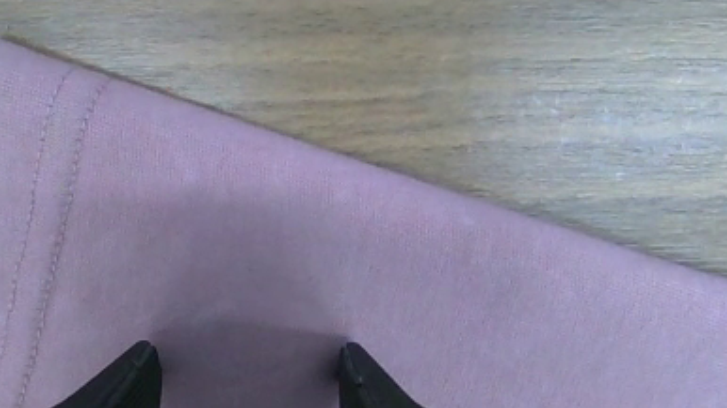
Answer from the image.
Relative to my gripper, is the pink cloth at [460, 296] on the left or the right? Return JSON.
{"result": "right"}
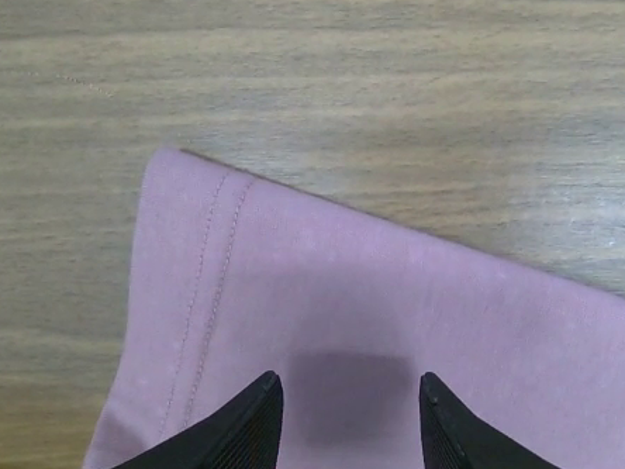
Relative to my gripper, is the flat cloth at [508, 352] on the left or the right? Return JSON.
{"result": "right"}
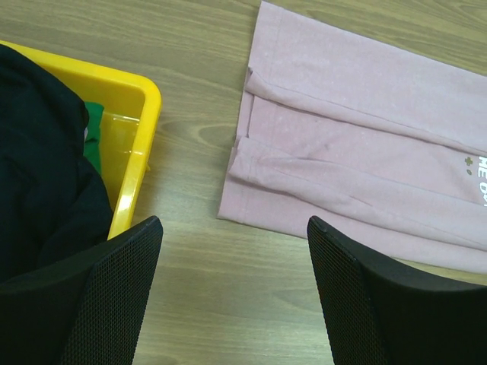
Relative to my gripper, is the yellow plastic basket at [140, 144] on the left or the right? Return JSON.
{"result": "left"}
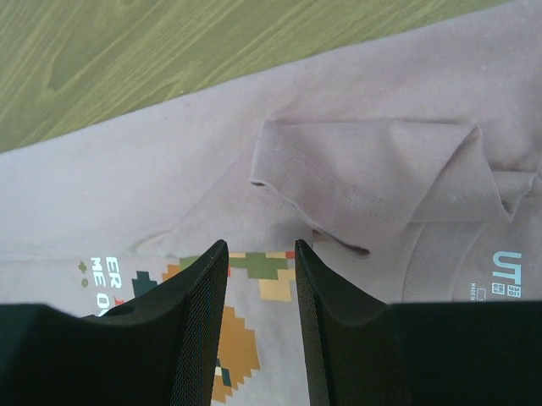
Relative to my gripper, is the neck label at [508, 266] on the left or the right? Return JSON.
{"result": "right"}
